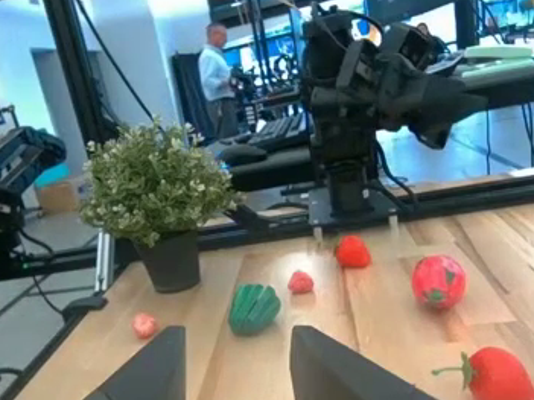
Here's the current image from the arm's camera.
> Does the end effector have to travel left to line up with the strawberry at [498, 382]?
no
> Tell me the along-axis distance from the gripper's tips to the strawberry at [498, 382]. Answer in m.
0.182 m
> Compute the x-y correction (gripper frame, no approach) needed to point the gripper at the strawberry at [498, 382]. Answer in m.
0.190 m right; 0.139 m down
